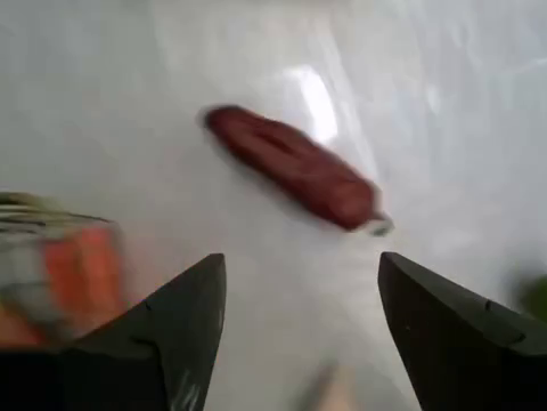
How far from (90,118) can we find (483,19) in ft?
0.92

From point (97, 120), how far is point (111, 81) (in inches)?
1.10

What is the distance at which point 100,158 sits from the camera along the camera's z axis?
0.830 feet

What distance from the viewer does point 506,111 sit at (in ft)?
0.87

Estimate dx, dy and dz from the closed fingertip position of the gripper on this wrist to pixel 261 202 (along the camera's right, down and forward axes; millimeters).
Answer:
(-18, -21, 151)

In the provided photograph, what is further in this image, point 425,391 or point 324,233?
point 324,233

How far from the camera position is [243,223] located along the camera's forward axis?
26.1cm

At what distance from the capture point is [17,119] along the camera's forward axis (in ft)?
0.81

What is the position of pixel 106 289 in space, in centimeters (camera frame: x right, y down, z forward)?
(-10.3, 5.2, 22.6)

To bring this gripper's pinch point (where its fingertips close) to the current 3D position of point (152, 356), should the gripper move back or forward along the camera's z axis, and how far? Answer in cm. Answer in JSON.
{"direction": "back", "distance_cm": 5.3}

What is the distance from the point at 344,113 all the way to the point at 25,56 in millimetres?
220

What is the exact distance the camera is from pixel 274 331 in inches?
10.51

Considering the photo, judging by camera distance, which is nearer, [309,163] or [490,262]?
[309,163]

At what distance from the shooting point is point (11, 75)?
246 millimetres

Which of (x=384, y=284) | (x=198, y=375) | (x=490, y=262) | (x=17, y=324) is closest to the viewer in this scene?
(x=198, y=375)

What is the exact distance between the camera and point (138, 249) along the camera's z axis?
25.8 cm

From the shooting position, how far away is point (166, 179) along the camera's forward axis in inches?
10.08

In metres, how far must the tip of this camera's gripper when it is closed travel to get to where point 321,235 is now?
0.16

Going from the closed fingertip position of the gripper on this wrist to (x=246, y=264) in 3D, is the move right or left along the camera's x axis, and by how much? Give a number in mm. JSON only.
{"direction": "left", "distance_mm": 29}

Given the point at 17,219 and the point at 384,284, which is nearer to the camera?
the point at 384,284

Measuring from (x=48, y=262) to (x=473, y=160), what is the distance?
291 mm

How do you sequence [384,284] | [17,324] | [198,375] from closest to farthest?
[198,375], [384,284], [17,324]

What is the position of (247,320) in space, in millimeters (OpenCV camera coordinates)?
(-18, 82, 266)

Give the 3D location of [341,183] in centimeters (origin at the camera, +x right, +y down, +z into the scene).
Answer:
(4.2, -1.4, 23.3)

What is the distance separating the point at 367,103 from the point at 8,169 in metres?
0.25

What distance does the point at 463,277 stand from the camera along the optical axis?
27.1cm

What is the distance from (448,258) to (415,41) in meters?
0.16
